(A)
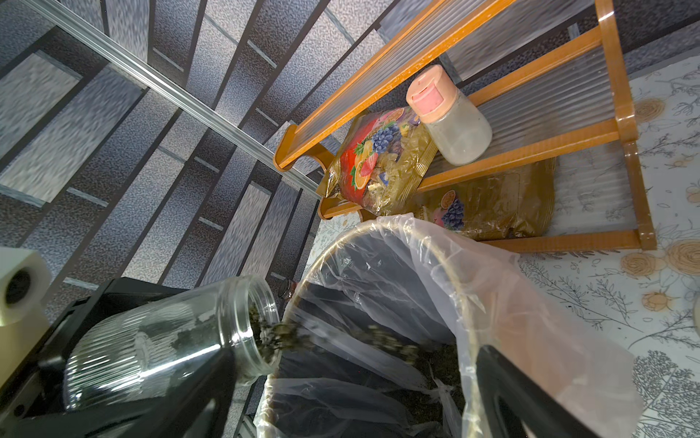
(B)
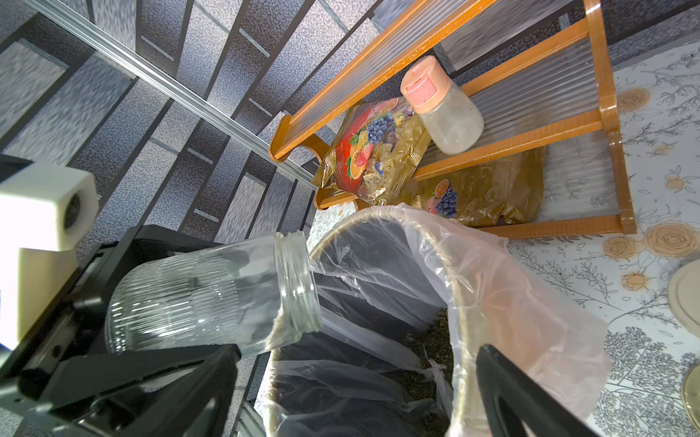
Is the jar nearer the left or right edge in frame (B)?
left
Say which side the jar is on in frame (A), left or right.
left
